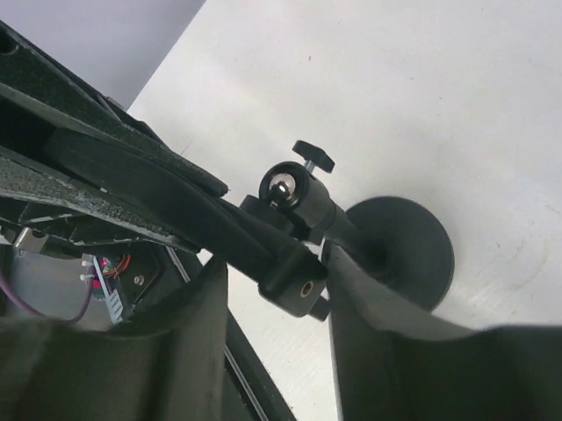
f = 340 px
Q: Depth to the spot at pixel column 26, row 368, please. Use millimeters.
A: 35 mm
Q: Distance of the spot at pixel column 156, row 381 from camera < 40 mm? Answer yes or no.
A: No
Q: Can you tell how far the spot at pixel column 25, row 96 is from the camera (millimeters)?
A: 98 mm
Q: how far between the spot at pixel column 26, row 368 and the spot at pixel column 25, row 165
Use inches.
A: 3.5 in
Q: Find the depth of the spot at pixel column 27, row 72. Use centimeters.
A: 10.0 cm
